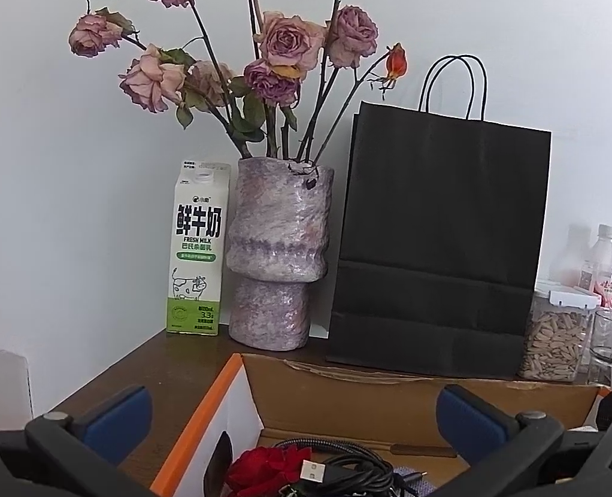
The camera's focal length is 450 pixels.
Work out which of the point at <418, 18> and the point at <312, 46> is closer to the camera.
the point at <312, 46>
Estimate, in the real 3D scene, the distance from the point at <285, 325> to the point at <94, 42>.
43.7 cm
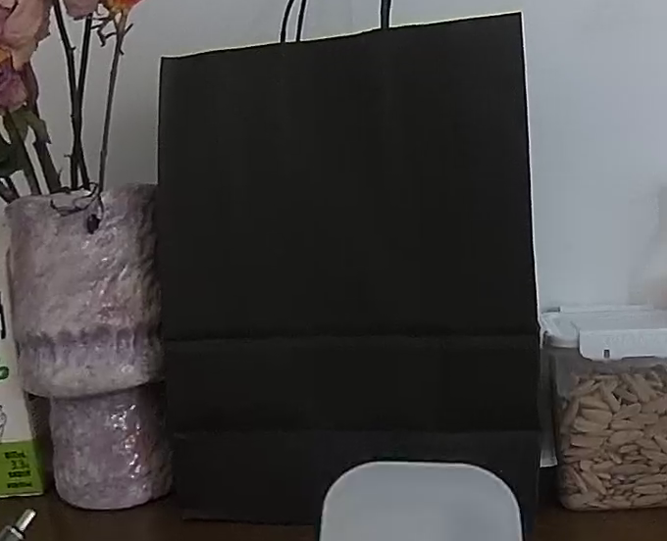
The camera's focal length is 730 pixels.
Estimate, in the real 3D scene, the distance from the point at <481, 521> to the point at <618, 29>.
49.2 cm
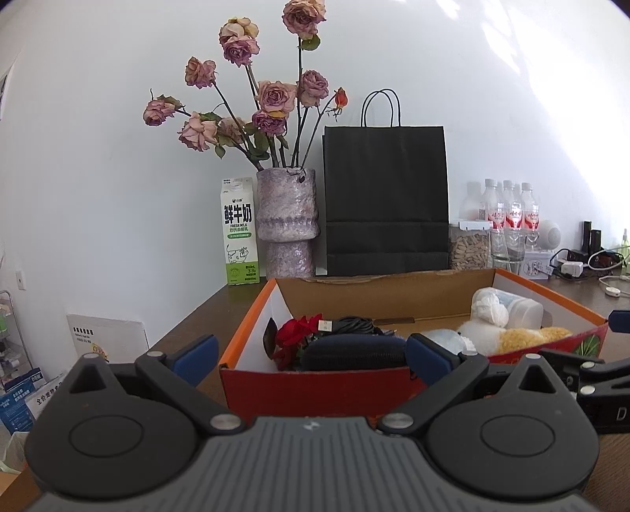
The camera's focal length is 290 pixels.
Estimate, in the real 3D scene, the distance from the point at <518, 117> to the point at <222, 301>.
86.6 cm
